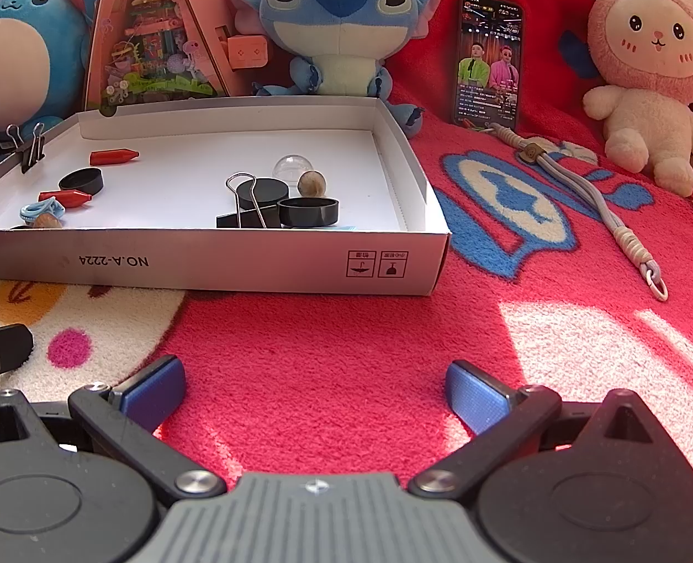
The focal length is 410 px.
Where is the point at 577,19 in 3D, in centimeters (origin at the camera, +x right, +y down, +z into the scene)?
(29.8, -32.2, 37.9)

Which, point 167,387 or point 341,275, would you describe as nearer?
point 167,387

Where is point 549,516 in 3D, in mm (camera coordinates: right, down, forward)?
(27, 31, 44)

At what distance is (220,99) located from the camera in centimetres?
33.6

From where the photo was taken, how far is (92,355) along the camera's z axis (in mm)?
148

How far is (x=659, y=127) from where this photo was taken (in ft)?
1.098

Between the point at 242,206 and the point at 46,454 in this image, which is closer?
the point at 46,454

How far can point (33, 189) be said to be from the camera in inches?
9.95

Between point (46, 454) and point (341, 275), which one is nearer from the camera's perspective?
point (46, 454)

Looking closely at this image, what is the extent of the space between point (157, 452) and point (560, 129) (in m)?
0.488

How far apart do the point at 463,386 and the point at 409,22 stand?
0.337m

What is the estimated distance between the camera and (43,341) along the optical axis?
0.487ft

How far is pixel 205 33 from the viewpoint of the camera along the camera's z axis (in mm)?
321

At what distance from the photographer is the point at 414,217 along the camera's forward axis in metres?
0.227

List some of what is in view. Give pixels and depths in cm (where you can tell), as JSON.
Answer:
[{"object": "phone", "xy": [490, 62], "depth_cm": 40.0}, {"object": "lanyard", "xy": [600, 211], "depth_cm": 26.4}, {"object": "shallow white cardboard box", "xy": [213, 266], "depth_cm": 17.6}, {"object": "black binder clip", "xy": [247, 214], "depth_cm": 21.1}, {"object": "wooden ball", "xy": [311, 184], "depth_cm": 25.0}, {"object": "pink rabbit", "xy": [650, 57]}]

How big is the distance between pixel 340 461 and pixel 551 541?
98 millimetres

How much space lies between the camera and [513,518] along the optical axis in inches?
1.75

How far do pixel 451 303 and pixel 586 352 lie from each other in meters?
0.072
